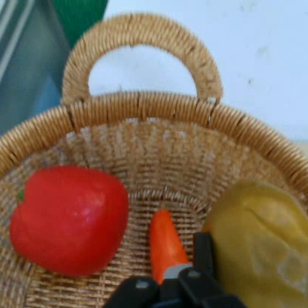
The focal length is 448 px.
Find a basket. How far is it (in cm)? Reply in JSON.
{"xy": [167, 112], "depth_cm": 31.8}
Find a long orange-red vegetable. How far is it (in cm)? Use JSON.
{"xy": [163, 246], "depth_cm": 30.4}
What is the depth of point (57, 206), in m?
0.280
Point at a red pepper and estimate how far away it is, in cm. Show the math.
Pixel: (68, 218)
Edges: (50, 270), (89, 168)
Apparent span = sqrt((89 - 50)**2 + (270 - 168)**2) = 109 px
Physical span ~ 7.1 cm
Distance = focal length * physical span / apparent span = 448 * 7.1 / 109 = 29.2 cm
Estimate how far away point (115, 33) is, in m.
0.300
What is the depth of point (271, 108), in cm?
40.1
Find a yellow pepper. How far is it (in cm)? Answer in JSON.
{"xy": [268, 252], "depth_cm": 16.7}
